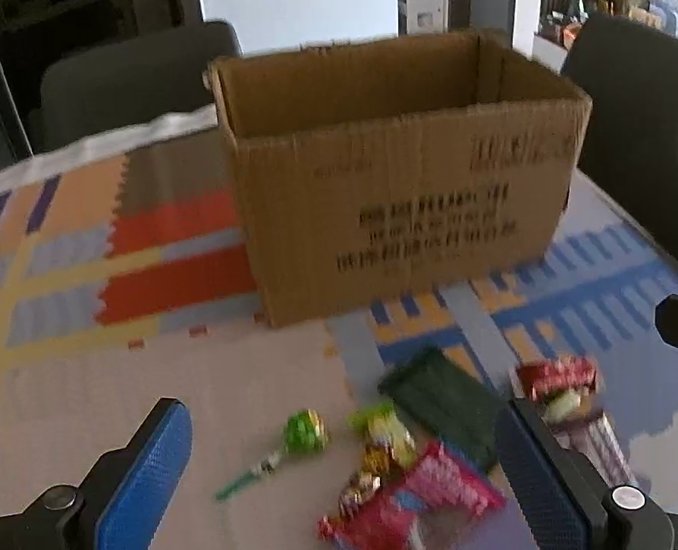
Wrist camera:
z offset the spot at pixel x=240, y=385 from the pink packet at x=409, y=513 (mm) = 83
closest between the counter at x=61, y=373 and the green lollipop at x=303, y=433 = green lollipop
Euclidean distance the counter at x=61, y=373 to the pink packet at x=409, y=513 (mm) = 271
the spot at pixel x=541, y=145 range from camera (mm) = 269
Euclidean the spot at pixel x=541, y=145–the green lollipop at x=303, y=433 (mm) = 226
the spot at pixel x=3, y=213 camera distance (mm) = 494
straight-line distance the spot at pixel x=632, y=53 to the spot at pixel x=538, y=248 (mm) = 577
